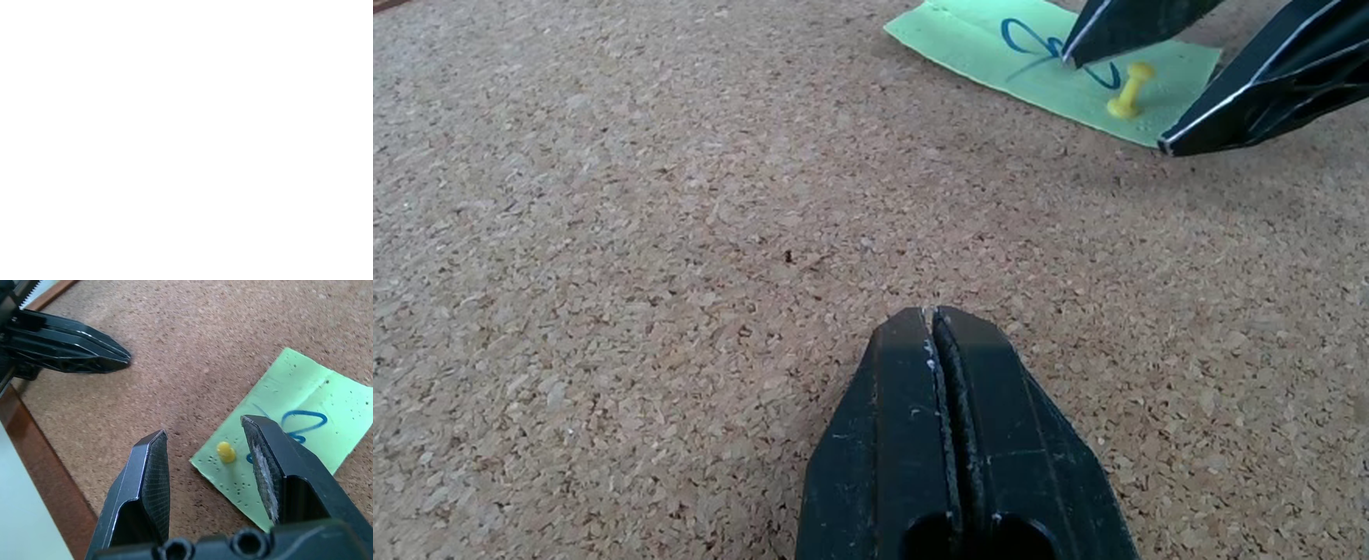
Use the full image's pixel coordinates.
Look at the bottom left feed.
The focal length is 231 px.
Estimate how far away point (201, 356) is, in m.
0.143
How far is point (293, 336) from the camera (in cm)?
13.4
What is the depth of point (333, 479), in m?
0.065
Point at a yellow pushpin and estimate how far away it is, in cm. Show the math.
Position in the image: (226, 452)
Opposite edges: (221, 441), (231, 462)
Apparent size = sqrt((231 - 221)^2 + (462 - 441)^2) = 23 px
True size: about 1.1 cm
Distance from the camera = focal length * true size / apparent size = 231 * 1.1 / 23 = 11.0 cm
